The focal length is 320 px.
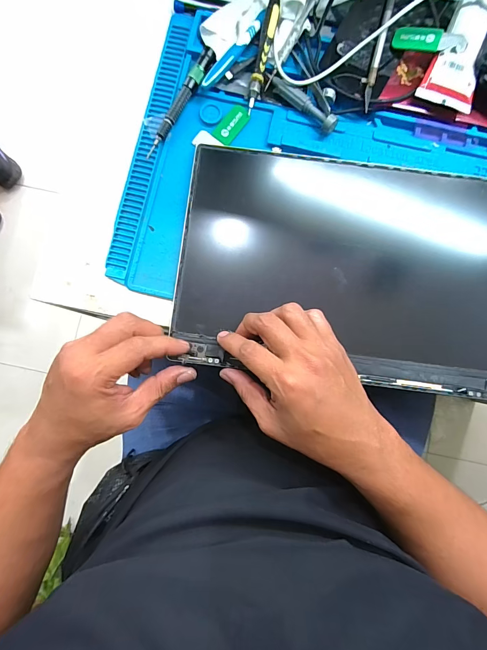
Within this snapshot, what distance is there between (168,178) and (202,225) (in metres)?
0.652

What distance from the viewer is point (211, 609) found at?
0.187 meters

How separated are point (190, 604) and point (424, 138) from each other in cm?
46.5

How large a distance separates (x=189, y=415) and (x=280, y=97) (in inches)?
17.20

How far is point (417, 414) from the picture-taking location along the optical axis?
1.758ft

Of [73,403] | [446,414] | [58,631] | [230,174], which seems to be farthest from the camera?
[446,414]

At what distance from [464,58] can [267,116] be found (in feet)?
0.665

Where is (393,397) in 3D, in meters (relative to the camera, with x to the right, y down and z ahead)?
(0.254, 0.123, 0.539)

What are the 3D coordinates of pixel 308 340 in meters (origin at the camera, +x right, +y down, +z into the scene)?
(0.054, 0.013, 0.261)

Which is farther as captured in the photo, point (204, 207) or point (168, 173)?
point (204, 207)

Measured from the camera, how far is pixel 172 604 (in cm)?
18.8

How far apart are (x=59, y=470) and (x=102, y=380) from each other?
0.339 feet

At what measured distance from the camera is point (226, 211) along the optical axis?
958 mm

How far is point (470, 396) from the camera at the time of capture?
1.017 feet

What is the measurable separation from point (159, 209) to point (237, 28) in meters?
0.218

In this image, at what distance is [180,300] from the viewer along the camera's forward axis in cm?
32.1

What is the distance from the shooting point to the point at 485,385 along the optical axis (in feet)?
1.034

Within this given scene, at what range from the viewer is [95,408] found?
0.255 meters

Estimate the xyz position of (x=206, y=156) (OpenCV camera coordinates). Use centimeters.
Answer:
(-9.5, -43.2, 81.3)

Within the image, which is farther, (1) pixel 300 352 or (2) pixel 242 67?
(2) pixel 242 67

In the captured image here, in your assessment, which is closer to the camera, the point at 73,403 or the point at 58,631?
the point at 58,631

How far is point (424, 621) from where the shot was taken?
7.63 inches

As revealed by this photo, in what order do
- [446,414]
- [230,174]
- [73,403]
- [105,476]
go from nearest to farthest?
1. [73,403]
2. [105,476]
3. [230,174]
4. [446,414]
